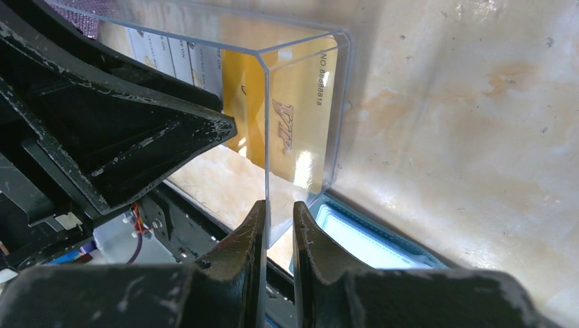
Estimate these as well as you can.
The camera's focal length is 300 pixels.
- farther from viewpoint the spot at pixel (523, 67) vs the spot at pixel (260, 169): The spot at pixel (260, 169).
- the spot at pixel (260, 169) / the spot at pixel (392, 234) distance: 0.10 m.
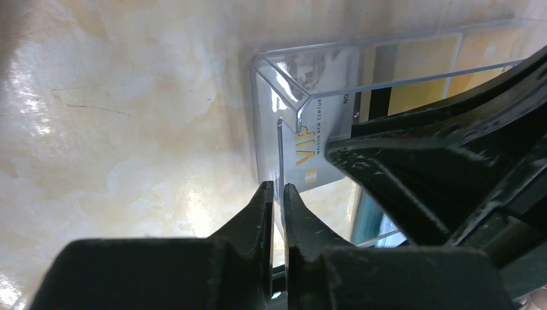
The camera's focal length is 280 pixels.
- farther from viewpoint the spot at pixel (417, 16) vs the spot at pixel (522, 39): The spot at pixel (522, 39).
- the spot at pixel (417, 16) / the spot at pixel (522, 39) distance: 0.11 m.
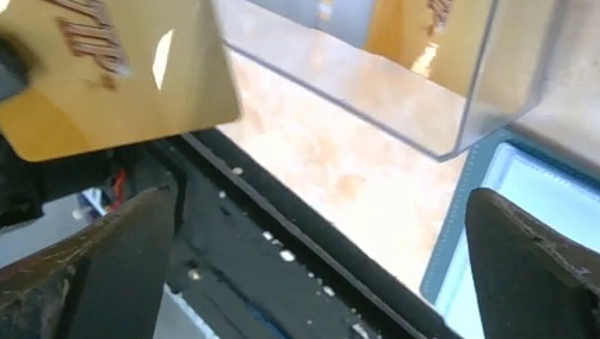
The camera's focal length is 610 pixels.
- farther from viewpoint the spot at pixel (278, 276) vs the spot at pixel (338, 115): The spot at pixel (278, 276).
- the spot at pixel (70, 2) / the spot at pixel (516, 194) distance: 0.19 m.
